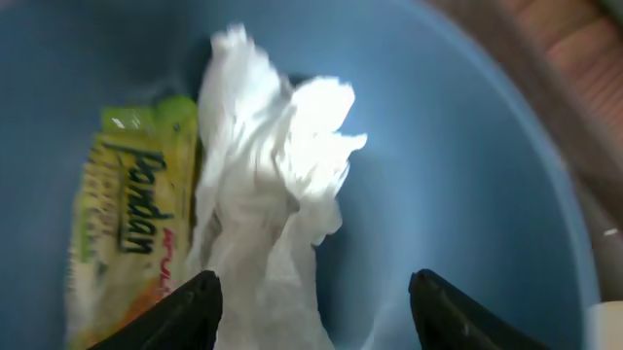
1. Which direction should the gripper move sideways to line up with the round dark-blue plate seen at (467, 166)?
A: left
B: right
B
2. Is it left or right that the green-and-yellow snack wrapper seen at (128, 233) needs to move in order to be horizontally centred in the image?
A: right
B: left
A
3. Which side of the image would the green-and-yellow snack wrapper seen at (128, 233) move toward on its way to the crumpled white paper napkin seen at (273, 185), the left or the right?
A: left
B: right
B
4. Looking at the frame, which way is the round dark-blue plate seen at (467, 166) from the green-and-yellow snack wrapper seen at (128, 233), up or down?
A: down
B: up
B
5. Which vertical direction in the image should the gripper move in to line up with the crumpled white paper napkin seen at (273, 185)?
A: up
B: down
A
